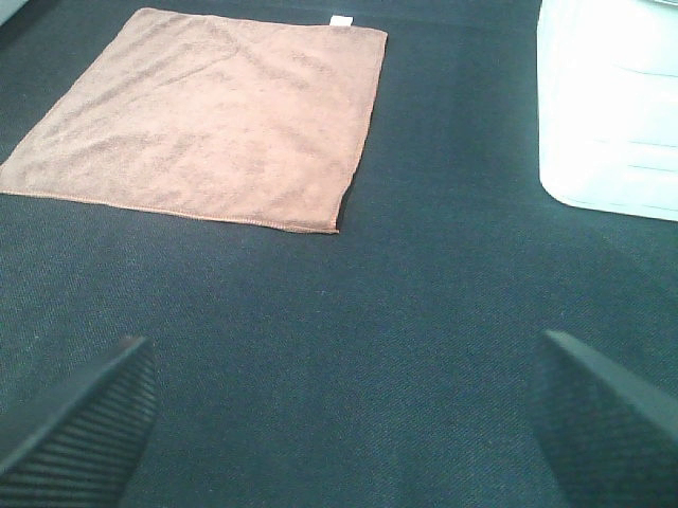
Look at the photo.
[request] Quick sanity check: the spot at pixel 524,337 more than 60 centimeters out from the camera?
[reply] No
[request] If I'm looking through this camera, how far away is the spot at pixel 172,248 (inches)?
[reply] 17.5 inches
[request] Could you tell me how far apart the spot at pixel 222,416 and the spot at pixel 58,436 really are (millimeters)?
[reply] 292 millimeters
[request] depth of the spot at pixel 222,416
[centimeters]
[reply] 35.5 centimeters
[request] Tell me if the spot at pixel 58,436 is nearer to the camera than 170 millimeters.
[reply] Yes
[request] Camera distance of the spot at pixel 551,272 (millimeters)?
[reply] 425 millimeters
